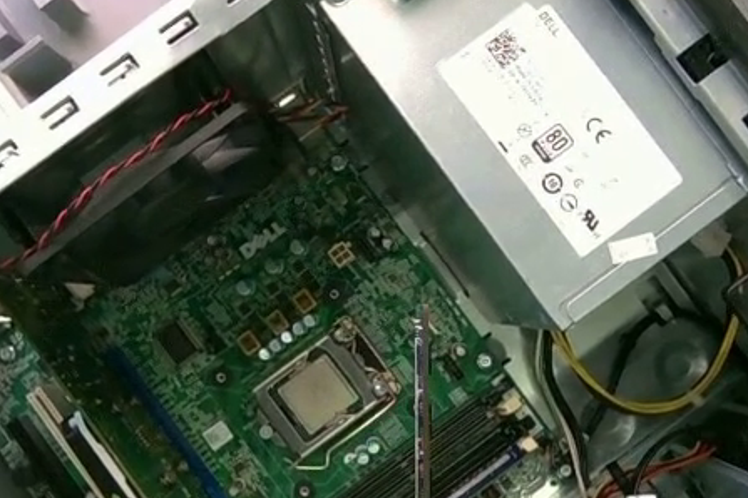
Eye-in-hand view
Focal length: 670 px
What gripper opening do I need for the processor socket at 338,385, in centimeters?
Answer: I'd estimate 6.6cm.
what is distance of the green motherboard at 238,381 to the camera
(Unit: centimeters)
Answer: That's 35.3cm.
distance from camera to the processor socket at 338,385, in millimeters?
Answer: About 349mm from the camera.
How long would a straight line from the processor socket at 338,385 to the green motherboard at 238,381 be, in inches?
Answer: About 2.1in apart.
